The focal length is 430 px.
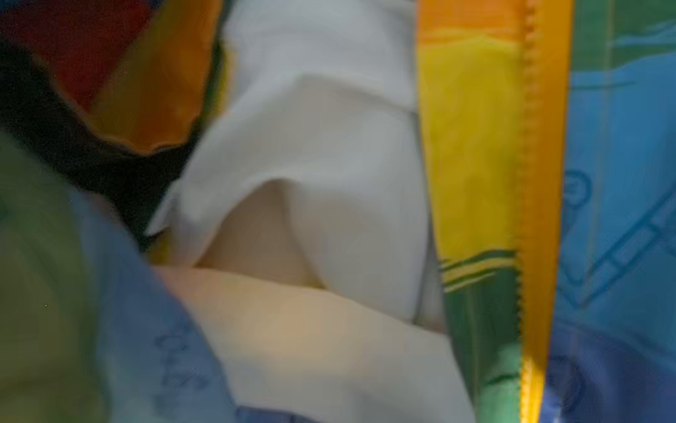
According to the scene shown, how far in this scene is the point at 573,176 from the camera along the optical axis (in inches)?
3.32

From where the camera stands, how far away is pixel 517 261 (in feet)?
0.299

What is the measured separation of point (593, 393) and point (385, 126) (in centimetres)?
7.0

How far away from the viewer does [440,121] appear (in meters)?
0.093

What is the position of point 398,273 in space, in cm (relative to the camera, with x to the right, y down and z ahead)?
(1.4, 1.4, 9.7)

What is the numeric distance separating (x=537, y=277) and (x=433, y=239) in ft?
0.078

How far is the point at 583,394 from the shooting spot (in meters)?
0.085

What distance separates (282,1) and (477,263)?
7.5 cm

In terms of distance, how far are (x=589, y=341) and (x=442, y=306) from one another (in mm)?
31

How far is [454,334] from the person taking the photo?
94 mm

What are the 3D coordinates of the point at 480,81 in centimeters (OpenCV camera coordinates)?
(3.1, -2.6, 9.1)

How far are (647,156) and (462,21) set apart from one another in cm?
4.4

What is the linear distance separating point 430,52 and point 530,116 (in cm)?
2.5

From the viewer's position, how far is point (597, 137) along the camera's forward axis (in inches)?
3.24

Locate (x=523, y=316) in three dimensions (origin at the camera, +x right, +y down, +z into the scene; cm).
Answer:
(4.2, 2.2, 9.1)

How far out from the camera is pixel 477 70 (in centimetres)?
9.0

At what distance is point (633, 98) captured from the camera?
0.258ft

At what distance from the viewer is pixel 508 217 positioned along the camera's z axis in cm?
9.2
